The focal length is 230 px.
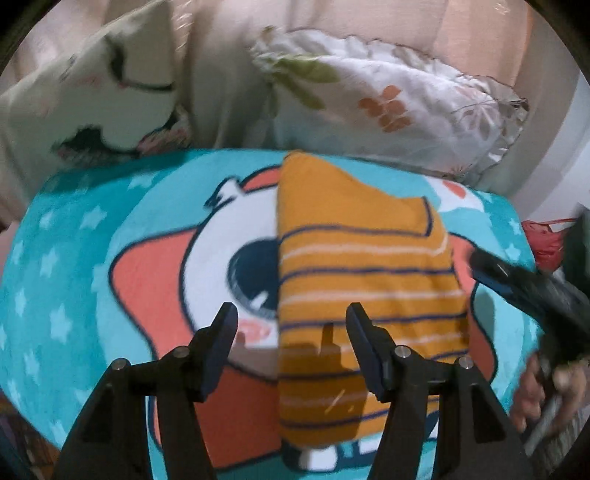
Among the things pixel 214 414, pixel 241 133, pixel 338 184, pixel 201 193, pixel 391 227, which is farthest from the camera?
pixel 241 133

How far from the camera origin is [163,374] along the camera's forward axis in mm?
60

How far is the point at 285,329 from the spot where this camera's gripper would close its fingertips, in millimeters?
58

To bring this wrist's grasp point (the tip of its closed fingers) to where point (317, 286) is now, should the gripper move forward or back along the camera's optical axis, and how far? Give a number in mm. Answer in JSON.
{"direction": "forward", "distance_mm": 53}

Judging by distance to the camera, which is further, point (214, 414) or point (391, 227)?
point (391, 227)

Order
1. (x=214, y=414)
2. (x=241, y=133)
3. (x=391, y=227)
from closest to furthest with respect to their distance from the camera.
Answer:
(x=214, y=414) < (x=391, y=227) < (x=241, y=133)

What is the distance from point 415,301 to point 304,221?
0.130 meters

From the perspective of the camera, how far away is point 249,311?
0.215m

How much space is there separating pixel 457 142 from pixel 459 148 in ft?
0.055

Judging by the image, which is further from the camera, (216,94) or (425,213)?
(216,94)

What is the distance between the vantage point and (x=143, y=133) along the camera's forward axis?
25.0 cm

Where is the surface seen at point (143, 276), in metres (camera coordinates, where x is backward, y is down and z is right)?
(-0.217, 0.033, -0.168)

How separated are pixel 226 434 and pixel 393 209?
289mm

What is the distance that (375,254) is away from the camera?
19.5 centimetres

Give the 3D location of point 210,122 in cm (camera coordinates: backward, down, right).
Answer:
(-33.6, -21.8, -14.2)

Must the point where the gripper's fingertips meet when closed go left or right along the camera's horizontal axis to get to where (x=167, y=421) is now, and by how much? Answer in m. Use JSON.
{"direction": "left", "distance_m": 0.034}

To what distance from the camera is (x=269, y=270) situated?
0.239 m

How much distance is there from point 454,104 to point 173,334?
1.551 feet

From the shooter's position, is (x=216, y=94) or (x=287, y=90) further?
(x=216, y=94)

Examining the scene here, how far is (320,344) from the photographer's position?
0.538 ft

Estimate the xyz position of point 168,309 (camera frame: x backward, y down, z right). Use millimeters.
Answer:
(-204, 65, -127)

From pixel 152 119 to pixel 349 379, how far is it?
37.8 centimetres

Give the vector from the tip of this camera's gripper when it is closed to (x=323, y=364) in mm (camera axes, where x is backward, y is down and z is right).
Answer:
(-27, 56, 25)

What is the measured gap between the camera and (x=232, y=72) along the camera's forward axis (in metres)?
0.248

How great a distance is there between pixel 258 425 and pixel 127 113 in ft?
1.265

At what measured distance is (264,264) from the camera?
0.241 metres

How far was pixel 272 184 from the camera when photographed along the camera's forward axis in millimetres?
299
